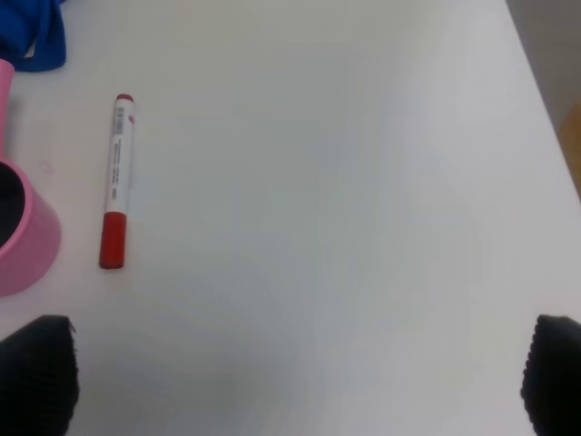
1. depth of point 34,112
44.2 centimetres.
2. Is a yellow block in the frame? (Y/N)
N.
